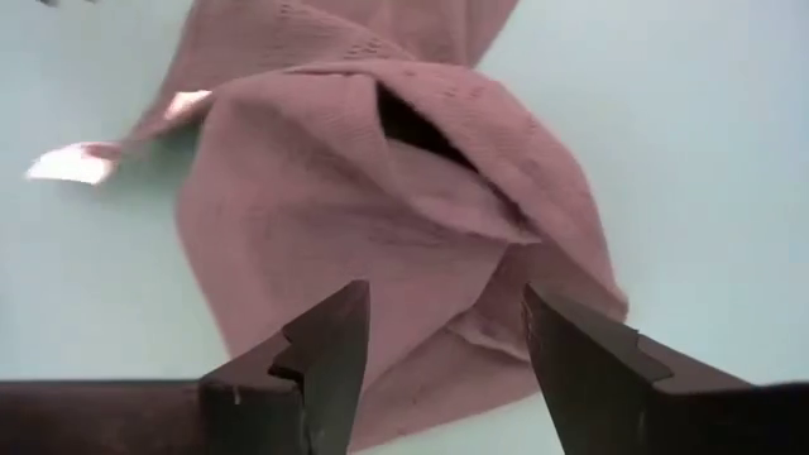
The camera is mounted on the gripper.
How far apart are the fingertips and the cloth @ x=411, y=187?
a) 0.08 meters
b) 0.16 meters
a) 0.08 meters
